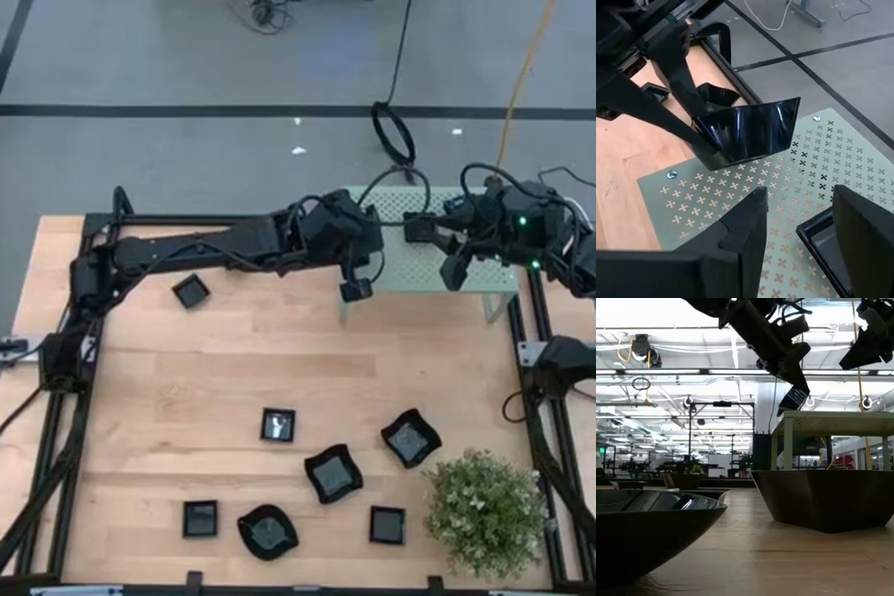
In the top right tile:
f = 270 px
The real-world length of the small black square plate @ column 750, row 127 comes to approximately 3 inches.
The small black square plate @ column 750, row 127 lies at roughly 7 inches from the camera.
